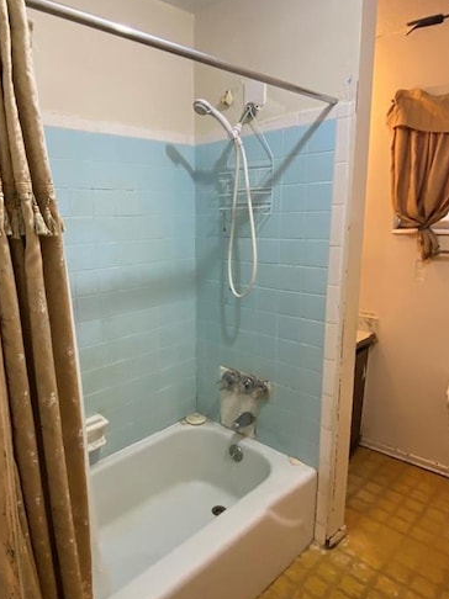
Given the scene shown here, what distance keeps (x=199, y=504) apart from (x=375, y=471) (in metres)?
1.06

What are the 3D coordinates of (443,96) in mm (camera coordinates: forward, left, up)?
(2194, -1018, 971)

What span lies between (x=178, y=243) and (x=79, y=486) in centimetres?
139

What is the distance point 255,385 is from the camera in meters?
2.01

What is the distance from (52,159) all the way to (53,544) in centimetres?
130

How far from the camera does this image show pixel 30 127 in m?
0.76

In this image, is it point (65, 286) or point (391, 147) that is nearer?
point (65, 286)

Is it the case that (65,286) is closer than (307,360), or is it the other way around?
(65,286)

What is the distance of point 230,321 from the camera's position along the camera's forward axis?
210cm

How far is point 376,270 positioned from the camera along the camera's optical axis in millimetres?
2525

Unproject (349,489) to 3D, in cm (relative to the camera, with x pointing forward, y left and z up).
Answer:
(231, -63, -101)

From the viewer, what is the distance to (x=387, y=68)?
2344mm

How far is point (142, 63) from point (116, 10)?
0.71ft

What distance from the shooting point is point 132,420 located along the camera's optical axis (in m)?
1.98

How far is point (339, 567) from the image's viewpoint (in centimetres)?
182

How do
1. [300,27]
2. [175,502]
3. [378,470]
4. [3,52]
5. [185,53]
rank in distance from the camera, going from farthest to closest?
[378,470], [175,502], [300,27], [185,53], [3,52]

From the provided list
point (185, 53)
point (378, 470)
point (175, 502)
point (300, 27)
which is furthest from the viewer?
point (378, 470)

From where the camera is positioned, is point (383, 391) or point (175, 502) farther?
point (383, 391)

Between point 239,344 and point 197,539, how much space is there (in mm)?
900

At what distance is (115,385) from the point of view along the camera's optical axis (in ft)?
6.16

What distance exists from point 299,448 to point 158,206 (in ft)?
4.17

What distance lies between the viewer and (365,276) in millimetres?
2571

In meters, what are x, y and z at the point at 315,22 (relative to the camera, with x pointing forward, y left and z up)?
(1.65, -0.32, 1.04)
